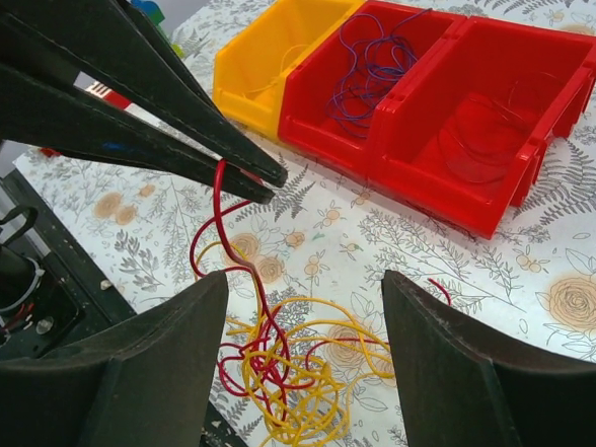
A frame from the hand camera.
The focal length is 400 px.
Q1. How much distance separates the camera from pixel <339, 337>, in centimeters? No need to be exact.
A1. Depth: 32 cm.

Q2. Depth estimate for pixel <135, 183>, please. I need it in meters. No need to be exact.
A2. The depth is 0.51 m.

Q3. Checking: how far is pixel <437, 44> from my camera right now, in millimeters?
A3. It's 362 mm away.

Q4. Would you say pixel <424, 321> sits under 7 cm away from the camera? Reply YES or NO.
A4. NO.

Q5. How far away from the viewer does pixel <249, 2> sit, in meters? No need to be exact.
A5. About 0.69 m from the camera.

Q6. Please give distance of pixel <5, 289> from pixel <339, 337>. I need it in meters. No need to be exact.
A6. My estimate is 0.36 m.

